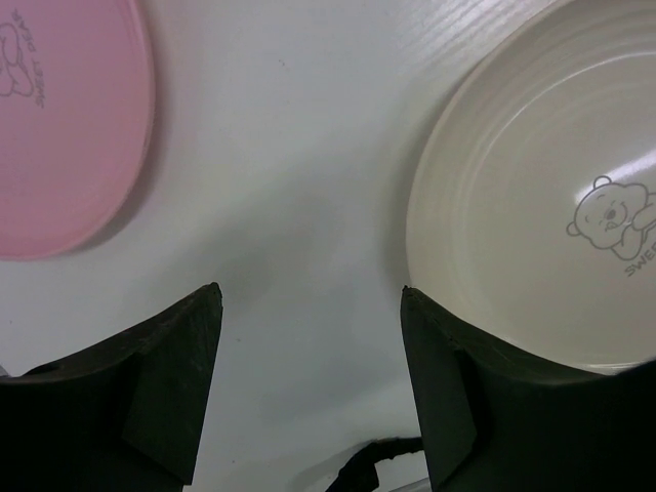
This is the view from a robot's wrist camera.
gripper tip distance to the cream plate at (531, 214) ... 11 cm
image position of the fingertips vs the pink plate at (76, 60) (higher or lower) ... lower
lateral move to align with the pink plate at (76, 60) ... 12 cm to the left
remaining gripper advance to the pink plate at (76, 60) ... 12 cm
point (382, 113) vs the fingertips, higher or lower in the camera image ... higher
